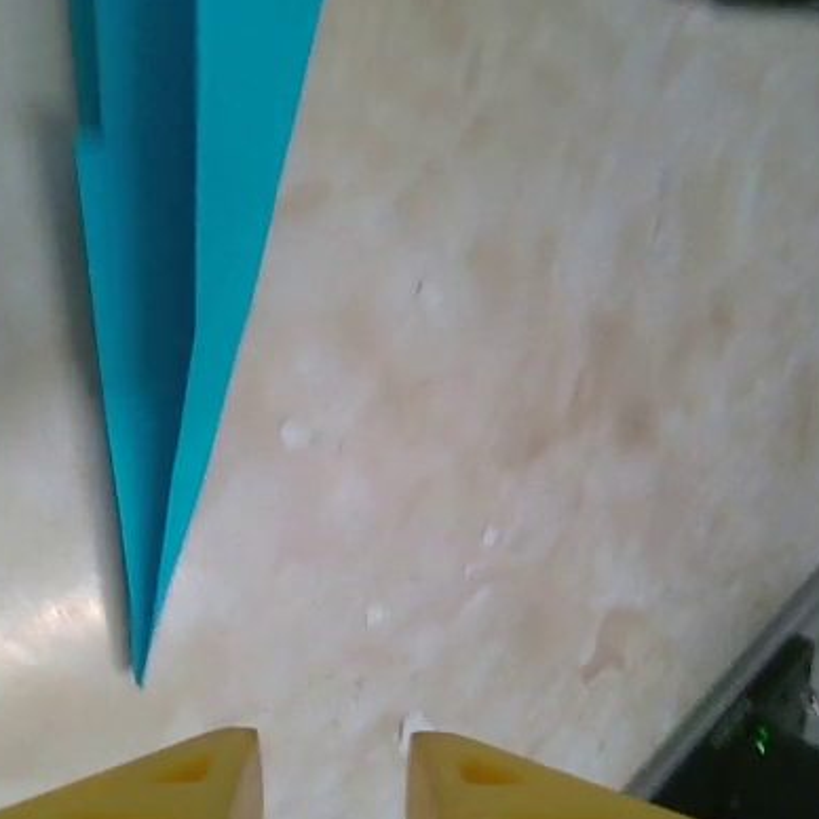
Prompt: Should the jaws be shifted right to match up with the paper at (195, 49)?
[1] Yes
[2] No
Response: [2] No

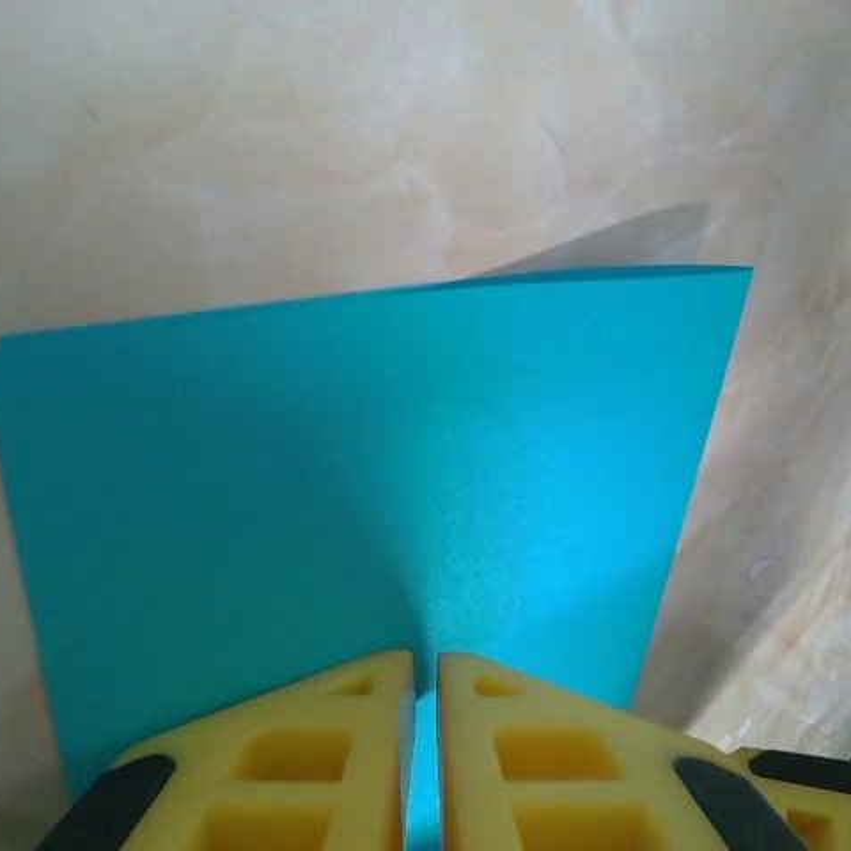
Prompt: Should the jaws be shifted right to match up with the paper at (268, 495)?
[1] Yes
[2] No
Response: [2] No

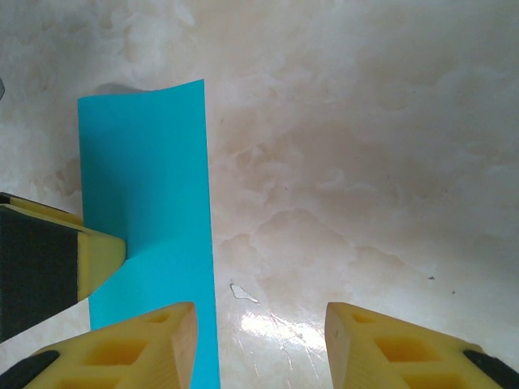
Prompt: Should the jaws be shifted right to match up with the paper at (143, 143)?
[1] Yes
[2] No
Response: [2] No

